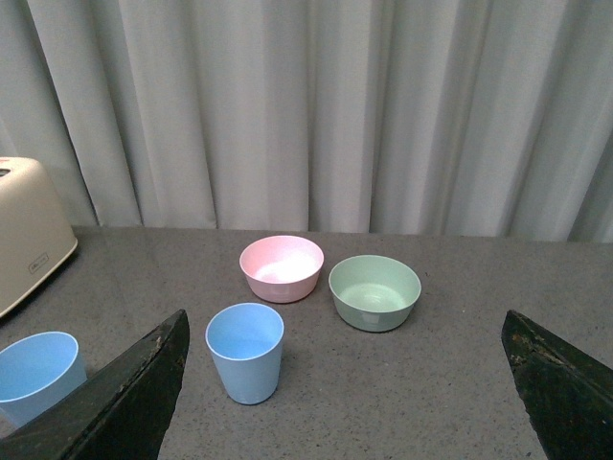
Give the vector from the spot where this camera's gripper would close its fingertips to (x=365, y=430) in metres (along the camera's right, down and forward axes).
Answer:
(0.049, 0.168, 0.268)

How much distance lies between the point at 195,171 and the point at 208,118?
3.62 inches

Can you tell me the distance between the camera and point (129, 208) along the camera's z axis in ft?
2.30

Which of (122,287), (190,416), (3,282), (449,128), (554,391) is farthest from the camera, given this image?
(449,128)

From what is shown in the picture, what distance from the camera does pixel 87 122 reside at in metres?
0.60

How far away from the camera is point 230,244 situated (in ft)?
2.19

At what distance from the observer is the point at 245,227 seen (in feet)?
2.38

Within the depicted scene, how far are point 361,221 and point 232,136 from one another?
27.2 centimetres

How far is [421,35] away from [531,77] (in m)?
0.17

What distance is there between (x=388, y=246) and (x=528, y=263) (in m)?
0.23

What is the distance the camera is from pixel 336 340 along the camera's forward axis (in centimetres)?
47.0

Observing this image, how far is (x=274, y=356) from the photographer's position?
0.36 meters

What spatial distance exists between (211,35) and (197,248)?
1.100 feet

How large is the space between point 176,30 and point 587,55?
60.1cm

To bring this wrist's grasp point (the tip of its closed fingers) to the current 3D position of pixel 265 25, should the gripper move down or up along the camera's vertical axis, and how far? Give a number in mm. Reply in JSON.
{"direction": "up", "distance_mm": 311}

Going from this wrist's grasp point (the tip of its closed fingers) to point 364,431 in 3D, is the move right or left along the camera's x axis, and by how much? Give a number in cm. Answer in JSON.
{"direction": "right", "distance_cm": 4.8}

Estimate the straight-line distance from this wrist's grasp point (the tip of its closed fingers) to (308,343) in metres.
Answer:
0.38

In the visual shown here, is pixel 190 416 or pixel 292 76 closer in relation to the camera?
pixel 190 416

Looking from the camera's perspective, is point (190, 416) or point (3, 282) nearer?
point (190, 416)

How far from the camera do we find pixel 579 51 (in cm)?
55.9

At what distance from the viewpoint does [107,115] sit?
60.8cm

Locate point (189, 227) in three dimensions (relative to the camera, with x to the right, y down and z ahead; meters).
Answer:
(-0.222, -0.013, 0.720)

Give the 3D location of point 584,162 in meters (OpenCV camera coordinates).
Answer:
(0.448, -0.117, 0.610)

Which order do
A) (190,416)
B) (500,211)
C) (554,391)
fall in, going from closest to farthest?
(554,391) < (190,416) < (500,211)

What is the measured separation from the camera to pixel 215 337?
383mm

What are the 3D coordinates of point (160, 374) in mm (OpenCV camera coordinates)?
(-32, 30, 82)
